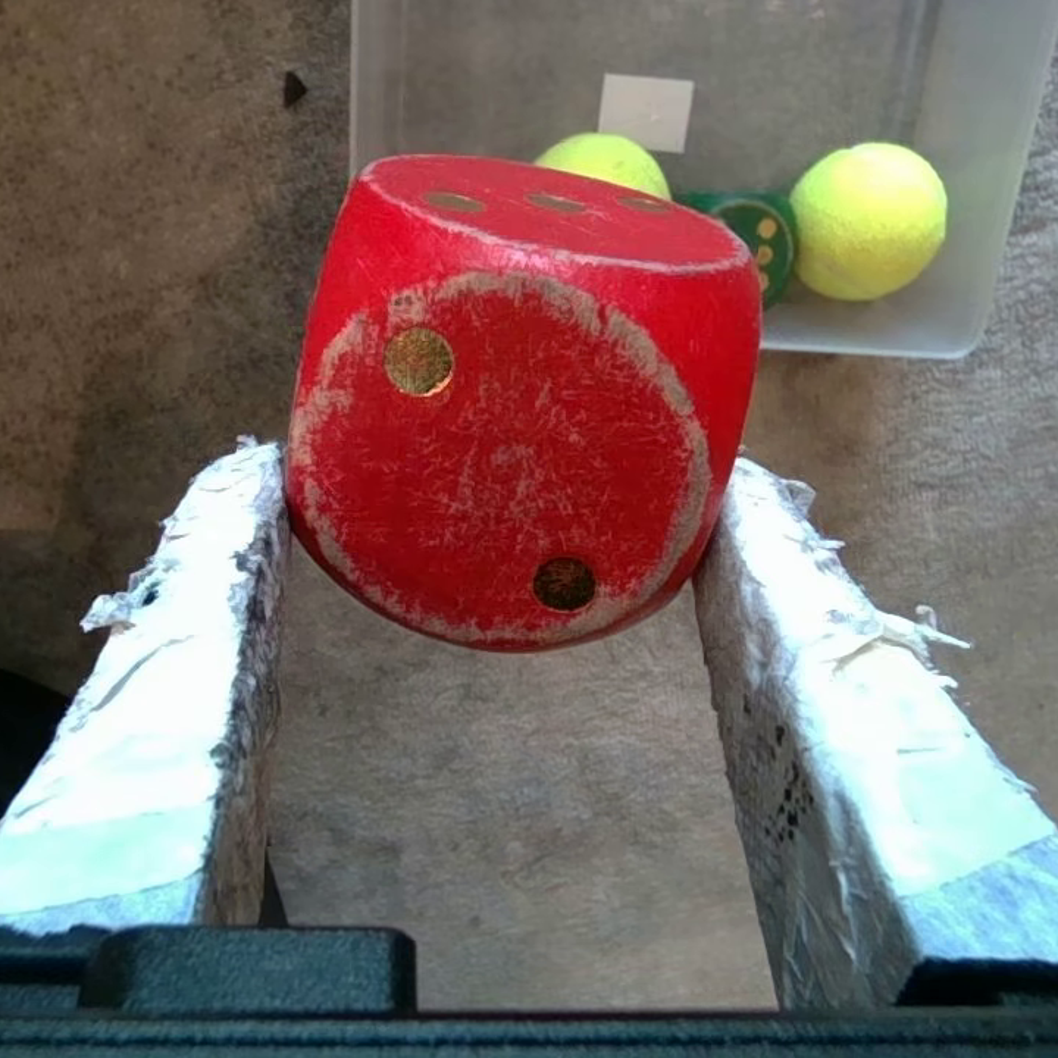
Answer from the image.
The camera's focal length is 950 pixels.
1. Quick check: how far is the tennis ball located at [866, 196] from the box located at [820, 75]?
Around 7.3 cm.
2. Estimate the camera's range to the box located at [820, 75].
Around 41.9 cm.
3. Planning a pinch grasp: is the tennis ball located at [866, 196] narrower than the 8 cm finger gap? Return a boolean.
True
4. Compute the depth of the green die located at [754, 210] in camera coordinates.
Around 39.3 cm.
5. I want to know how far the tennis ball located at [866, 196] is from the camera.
Around 38.7 cm.
